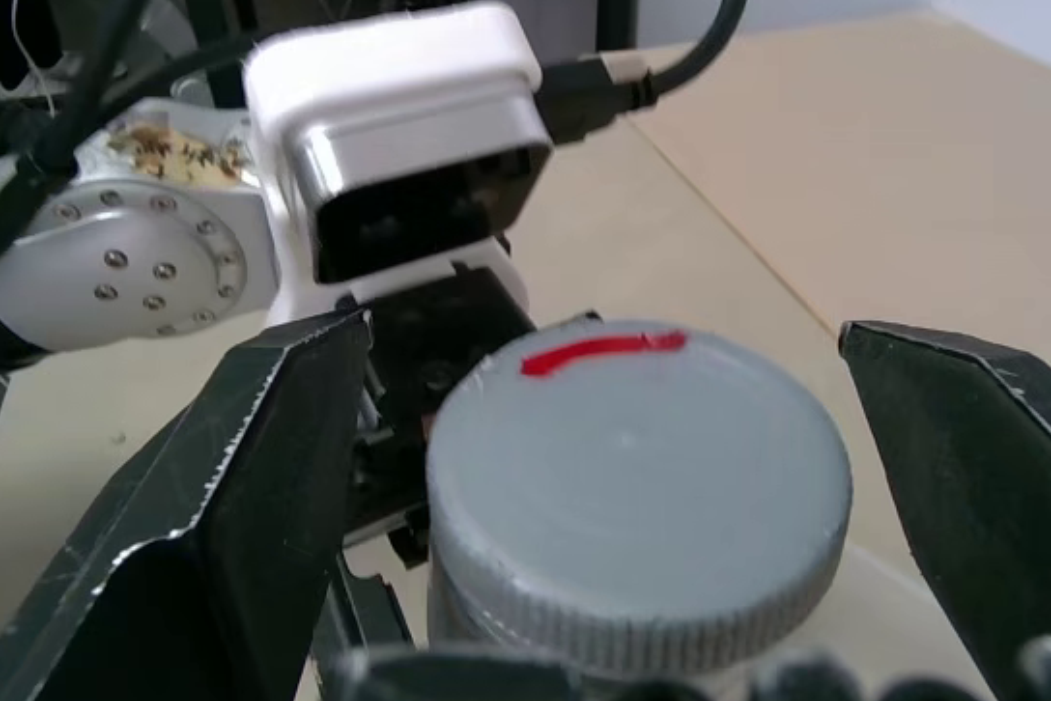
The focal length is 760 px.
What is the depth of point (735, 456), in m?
0.088
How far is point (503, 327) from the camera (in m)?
0.160
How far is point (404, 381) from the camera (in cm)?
14.7
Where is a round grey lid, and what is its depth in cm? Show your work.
Location: (640, 487)
Edges: (431, 498), (851, 498)
Span in pixels = 851 - 431 = 420 px
Physical span ≈ 4.7 cm
Depth = focal length * physical span / span in pixels = 760 * 4.7 / 420 = 8.5 cm
